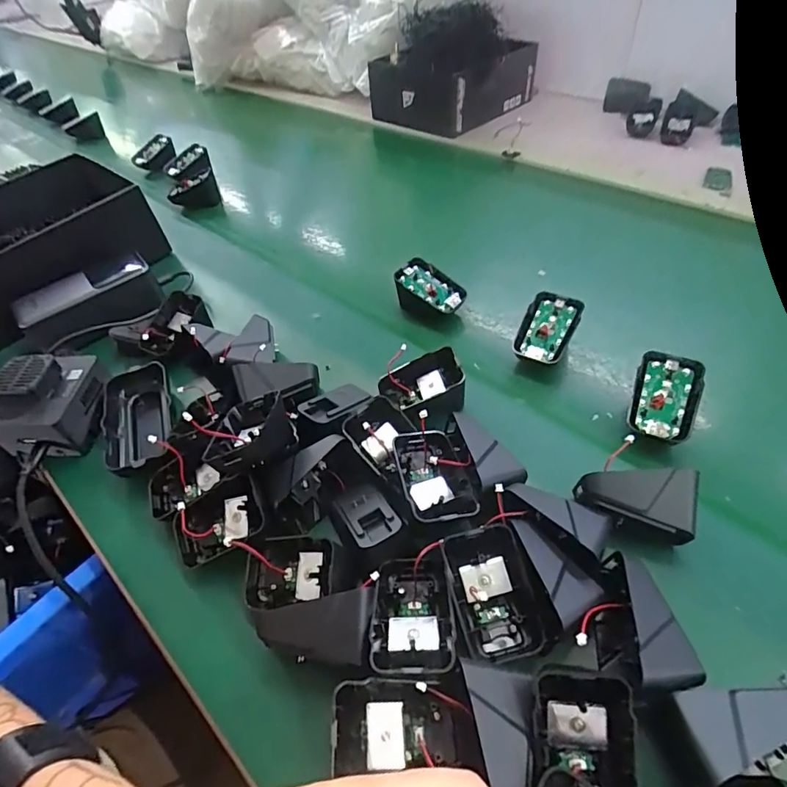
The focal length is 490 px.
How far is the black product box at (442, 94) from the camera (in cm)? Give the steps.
Endpoints: (370, 106), (534, 80)
Real size ~ 29.5 cm
Size in the image = sqrt((534 - 370)**2 + (106 - 80)**2) = 166 px
Distance from the camera = focal length * real size / size in the image = 490 * 29.5 / 166 = 87.1 cm
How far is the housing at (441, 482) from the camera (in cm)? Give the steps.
Endpoints: (420, 432), (450, 521)
Real size ~ 6.3 cm
Size in the image = sqrt((450 - 420)**2 + (521 - 432)**2) = 94 px
Distance from the camera = focal length * real size / size in the image = 490 * 6.3 / 94 = 32.8 cm
